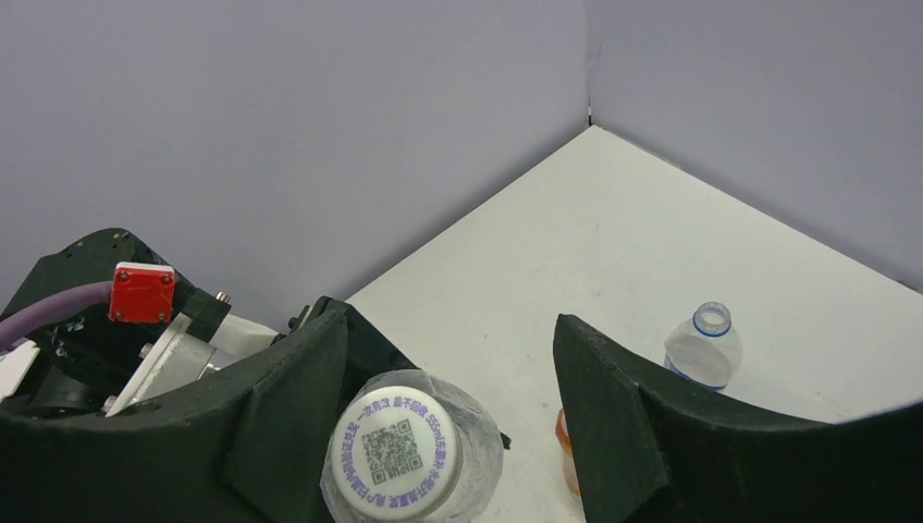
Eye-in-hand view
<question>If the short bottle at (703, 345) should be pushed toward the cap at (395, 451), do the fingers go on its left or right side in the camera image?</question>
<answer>right</answer>
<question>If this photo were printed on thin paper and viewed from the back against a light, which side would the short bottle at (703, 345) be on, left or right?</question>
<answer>left</answer>
